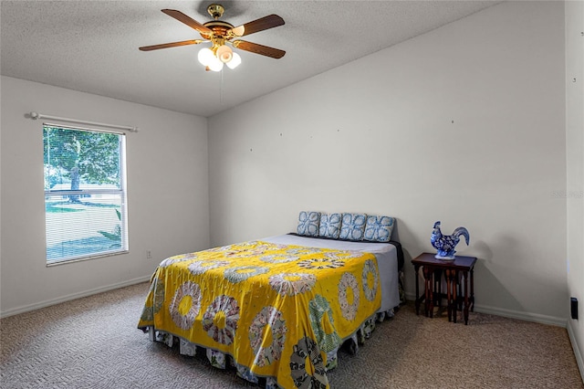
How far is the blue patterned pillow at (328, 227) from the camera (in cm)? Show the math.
Edge pixels: (334, 213), (334, 239)
Real size ≈ 31.4 cm
Size in the image = 239 − 213 = 26 px
Focal length ≈ 330 px
Distance = focal length × real size / size in the image = 330 × 31.4 / 26 = 398.5 cm
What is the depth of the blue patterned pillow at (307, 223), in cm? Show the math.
Edge pixels: (308, 211), (308, 235)
Real size ≈ 31.0 cm
Size in the image = 235 − 211 = 24 px
Distance = focal length × real size / size in the image = 330 × 31.0 / 24 = 426.2 cm
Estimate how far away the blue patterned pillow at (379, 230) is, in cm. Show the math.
Edge pixels: (364, 228), (393, 228)
Real size ≈ 31.4 cm
Size in the image = 393 − 364 = 29 px
Distance = focal length × real size / size in the image = 330 × 31.4 / 29 = 357.3 cm
